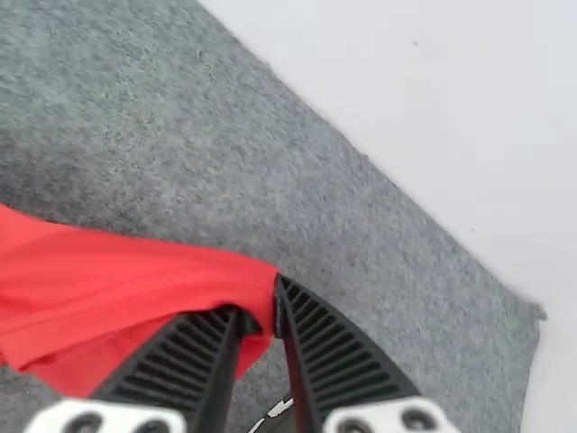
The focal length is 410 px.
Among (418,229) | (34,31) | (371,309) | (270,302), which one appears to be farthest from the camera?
(418,229)

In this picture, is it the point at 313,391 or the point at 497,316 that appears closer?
the point at 313,391

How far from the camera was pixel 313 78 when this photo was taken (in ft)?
1.343

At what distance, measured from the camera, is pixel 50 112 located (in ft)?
0.982

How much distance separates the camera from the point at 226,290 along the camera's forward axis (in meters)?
0.123

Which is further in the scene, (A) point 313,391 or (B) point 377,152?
(B) point 377,152

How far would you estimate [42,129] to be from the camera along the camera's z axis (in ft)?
0.965

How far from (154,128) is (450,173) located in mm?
301

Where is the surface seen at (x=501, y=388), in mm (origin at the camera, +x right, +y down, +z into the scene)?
(248, 208, 494)

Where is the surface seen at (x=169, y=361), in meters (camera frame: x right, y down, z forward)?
(-0.029, 0.033, 0.093)

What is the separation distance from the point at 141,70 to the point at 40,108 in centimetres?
8.6

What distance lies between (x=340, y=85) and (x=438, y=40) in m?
0.104

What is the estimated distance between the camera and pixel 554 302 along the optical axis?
21.07 inches

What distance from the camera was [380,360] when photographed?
93 mm

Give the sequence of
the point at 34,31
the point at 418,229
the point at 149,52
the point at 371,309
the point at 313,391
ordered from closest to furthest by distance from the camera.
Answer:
the point at 313,391
the point at 34,31
the point at 149,52
the point at 371,309
the point at 418,229

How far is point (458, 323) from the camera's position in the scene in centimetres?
48.0

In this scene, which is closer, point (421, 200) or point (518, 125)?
point (518, 125)

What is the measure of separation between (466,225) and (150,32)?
0.399 metres

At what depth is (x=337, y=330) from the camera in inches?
4.23

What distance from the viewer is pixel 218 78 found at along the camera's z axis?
381mm

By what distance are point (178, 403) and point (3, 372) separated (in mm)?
241

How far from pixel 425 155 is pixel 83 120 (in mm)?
323

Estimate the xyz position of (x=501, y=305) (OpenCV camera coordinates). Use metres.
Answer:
(0.265, 0.115, 0.530)
